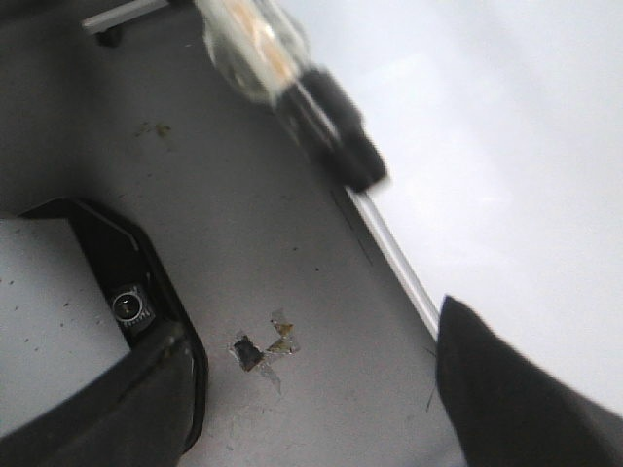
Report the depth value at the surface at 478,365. 9.2 cm
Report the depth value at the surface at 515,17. 28.0 cm
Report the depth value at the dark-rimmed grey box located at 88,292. 71.7 cm
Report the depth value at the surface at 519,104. 28.8 cm
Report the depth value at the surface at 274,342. 93.7 cm
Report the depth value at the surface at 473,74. 30.4 cm
